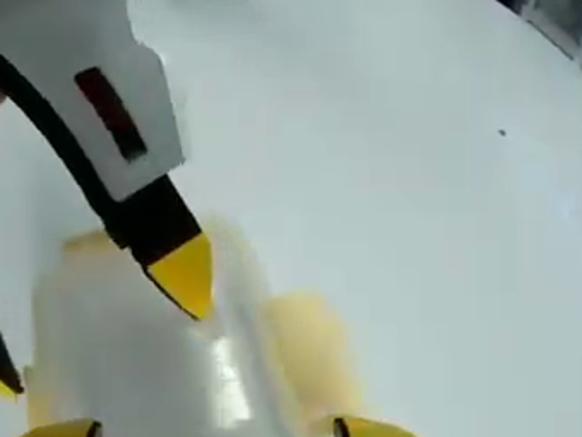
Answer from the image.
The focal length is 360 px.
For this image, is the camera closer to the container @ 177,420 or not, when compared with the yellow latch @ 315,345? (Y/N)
Y
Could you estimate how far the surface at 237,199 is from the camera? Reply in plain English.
In this image, the depth of the surface at 237,199 is roughly 27.3 cm.
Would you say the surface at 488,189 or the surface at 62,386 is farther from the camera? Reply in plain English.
Of the surface at 488,189 and the surface at 62,386, the one with the larger depth is the surface at 488,189.
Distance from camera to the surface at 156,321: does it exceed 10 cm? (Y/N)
Y
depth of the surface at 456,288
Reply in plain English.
The camera sees the surface at 456,288 at a depth of 25.3 cm.
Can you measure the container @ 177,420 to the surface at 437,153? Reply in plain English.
The container @ 177,420 and the surface at 437,153 sit about 31.8 cm from each other.
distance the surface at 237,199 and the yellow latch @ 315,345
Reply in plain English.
Measured in 3D, the distance from the surface at 237,199 to the yellow latch @ 315,345 is 12.3 cm.
